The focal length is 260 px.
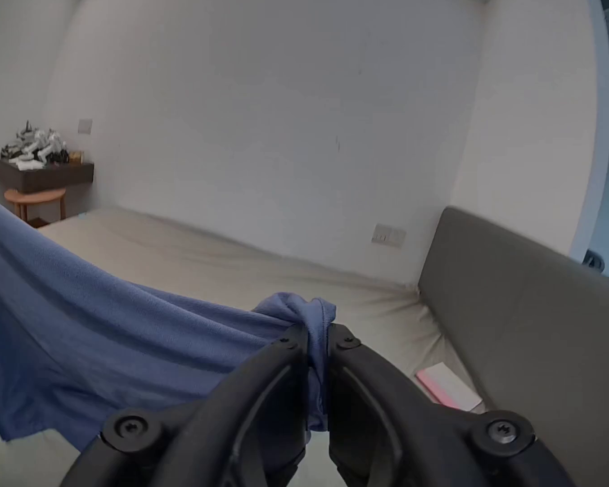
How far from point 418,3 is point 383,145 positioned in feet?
3.032

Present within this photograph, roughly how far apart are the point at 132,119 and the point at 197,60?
0.560m

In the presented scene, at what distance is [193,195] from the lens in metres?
1.368

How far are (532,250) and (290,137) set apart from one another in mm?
1162

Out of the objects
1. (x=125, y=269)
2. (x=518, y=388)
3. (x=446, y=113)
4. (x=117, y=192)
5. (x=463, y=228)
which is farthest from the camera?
(x=117, y=192)

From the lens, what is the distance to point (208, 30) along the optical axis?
3.456 ft

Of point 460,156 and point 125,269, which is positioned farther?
point 460,156

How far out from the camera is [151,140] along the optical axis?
128.5 cm

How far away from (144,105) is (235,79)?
62.7cm

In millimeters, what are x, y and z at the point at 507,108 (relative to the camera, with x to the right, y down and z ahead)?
(906, -586, 784)

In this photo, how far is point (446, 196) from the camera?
124.3 cm

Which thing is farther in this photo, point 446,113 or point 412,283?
point 412,283

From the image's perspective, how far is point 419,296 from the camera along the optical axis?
4.205 ft

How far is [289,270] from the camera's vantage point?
125.8 cm

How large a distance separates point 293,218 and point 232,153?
485mm

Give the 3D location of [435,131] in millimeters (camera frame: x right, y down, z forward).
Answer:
(693, -588, 1143)

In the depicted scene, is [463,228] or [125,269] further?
[463,228]

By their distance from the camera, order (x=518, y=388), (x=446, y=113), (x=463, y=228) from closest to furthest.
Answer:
1. (x=518, y=388)
2. (x=463, y=228)
3. (x=446, y=113)

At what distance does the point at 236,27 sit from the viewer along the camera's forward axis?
3.426 ft

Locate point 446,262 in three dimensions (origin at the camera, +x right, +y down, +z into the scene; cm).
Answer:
(66.8, 10.2, 108.7)

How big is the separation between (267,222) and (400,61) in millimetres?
1143

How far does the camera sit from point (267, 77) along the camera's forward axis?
44.73 inches

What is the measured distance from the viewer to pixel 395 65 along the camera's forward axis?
41.56 inches
